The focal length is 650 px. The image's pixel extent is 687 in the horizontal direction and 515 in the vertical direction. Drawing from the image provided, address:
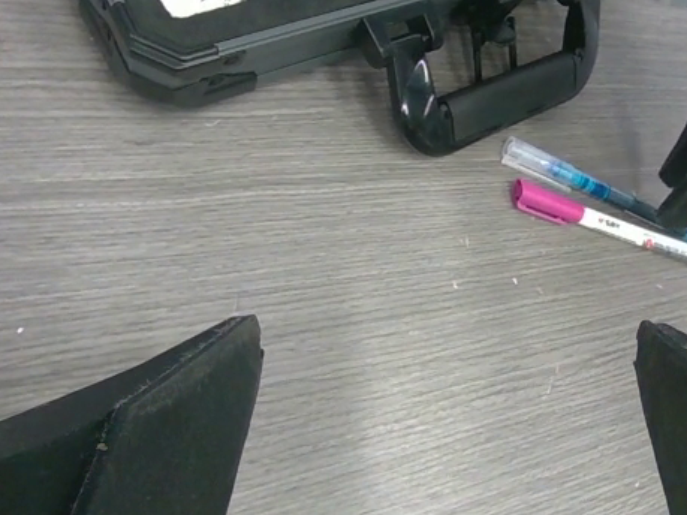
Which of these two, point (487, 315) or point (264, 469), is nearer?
point (264, 469)

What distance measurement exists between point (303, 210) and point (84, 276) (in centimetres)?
8.8

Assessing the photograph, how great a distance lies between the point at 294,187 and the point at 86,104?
0.09 meters

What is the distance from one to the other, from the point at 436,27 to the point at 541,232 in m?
0.12

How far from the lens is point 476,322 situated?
0.30 metres

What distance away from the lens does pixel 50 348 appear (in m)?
0.25

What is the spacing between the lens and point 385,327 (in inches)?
11.38

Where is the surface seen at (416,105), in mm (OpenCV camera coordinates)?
(33, -67, 285)

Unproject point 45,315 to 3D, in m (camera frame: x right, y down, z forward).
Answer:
(-0.104, 0.021, 0.250)

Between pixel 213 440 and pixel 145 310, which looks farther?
pixel 145 310

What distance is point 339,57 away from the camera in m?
0.30

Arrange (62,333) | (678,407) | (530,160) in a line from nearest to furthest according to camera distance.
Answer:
(678,407), (62,333), (530,160)

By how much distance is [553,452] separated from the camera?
30.2cm

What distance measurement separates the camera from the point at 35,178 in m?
0.26

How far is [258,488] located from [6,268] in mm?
120

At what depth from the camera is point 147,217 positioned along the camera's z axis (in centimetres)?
26.8

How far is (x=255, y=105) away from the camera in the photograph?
0.960ft

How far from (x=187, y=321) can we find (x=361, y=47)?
0.428ft

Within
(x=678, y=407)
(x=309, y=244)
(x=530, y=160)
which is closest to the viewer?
(x=678, y=407)

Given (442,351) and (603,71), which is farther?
(603,71)

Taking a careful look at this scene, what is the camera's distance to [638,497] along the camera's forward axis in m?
0.31

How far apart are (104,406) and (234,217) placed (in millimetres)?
184

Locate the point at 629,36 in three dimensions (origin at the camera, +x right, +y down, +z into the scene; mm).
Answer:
(179, -140, 383)
